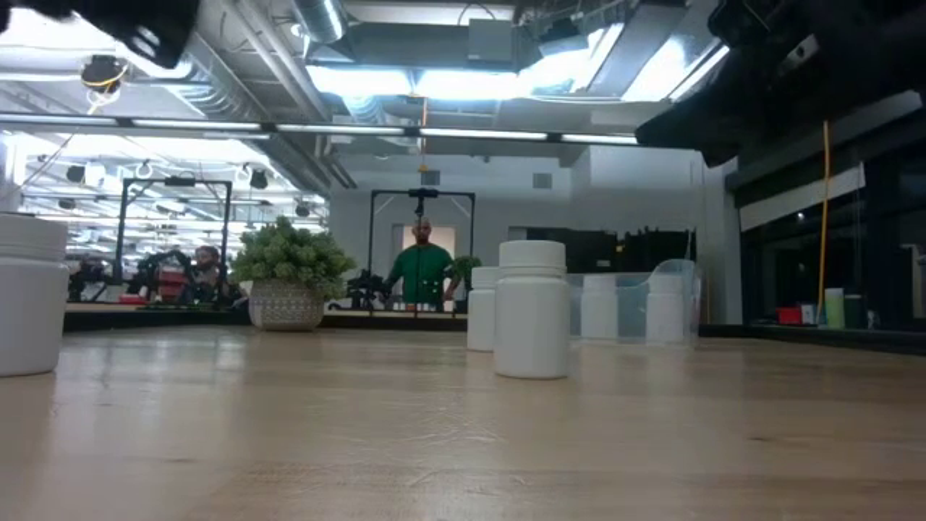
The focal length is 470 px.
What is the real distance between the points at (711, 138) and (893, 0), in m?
0.162
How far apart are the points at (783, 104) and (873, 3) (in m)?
0.108
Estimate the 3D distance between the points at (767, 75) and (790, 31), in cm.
4.0
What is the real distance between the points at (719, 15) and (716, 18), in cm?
0.5
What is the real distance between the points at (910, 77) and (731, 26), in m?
0.117
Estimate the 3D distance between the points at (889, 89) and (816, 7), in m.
0.121
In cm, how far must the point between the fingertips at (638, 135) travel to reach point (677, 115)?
2.9
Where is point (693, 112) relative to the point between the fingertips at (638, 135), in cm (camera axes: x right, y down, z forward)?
3.2, -1.1, -1.8
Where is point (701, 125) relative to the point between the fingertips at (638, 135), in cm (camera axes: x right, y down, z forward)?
3.6, -0.2, -2.1
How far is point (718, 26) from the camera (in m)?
0.365
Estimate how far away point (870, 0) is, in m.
0.322
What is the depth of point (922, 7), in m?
0.309
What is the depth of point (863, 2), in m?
0.326
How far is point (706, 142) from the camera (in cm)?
34.9
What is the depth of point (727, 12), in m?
0.347
